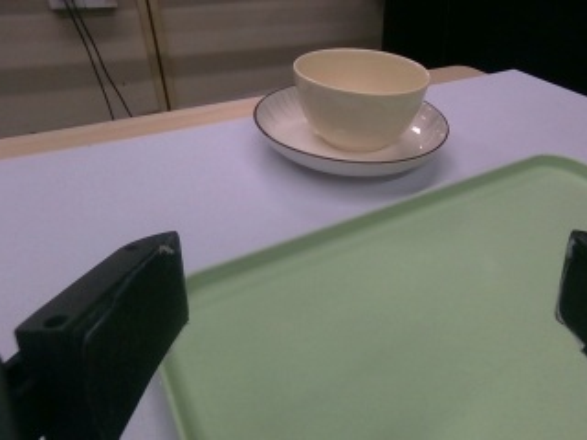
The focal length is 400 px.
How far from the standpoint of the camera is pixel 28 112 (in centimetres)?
132.5

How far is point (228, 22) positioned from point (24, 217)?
132.3 cm

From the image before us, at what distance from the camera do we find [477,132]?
16.16 inches

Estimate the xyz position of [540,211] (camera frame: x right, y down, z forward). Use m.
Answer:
(0.196, -0.006, 0.298)

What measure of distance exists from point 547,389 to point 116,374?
0.203 meters

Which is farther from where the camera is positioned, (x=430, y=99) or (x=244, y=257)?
(x=430, y=99)

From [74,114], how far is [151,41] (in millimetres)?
351

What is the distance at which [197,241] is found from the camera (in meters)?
0.278

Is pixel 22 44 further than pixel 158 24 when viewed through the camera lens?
No

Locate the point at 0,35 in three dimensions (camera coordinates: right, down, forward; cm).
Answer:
(-81.7, -51.8, 119.5)

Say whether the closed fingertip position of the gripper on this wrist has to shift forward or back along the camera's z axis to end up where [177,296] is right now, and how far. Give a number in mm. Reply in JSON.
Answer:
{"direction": "back", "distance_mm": 26}

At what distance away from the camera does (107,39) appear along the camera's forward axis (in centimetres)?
130.3

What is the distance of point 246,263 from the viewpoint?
0.245 meters

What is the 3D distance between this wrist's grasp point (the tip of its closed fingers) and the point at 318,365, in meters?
0.108

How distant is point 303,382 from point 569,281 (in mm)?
139

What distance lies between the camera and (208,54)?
1.460m

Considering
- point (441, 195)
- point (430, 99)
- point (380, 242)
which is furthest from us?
point (430, 99)

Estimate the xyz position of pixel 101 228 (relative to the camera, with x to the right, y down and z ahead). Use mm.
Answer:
(-132, 6, 289)

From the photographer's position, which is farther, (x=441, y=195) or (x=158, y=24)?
(x=158, y=24)

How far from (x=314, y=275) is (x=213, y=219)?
94 mm

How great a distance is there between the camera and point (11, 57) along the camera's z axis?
1.231 metres

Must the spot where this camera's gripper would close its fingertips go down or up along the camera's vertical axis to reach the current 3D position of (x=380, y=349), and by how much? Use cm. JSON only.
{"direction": "down", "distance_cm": 6.0}

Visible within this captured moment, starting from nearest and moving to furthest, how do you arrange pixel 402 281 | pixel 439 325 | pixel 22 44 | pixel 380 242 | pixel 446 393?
pixel 446 393 < pixel 439 325 < pixel 402 281 < pixel 380 242 < pixel 22 44

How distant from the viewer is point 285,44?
154.3 cm

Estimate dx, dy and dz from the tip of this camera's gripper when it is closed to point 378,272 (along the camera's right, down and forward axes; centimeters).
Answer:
(3.4, 2.5, 13.4)

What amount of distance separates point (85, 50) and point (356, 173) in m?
1.295

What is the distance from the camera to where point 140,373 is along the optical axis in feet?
0.242
